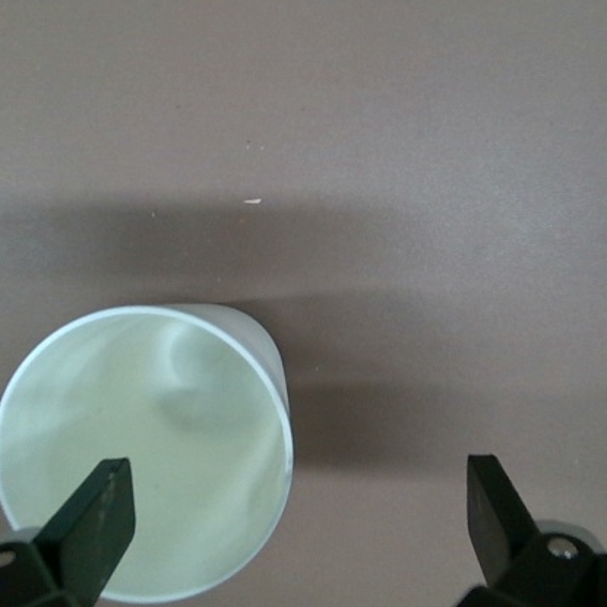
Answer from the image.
**Question:** How far does the cup sit from the gripper fingertips? Use millimeters. Format: JSON
**Answer:** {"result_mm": 78}

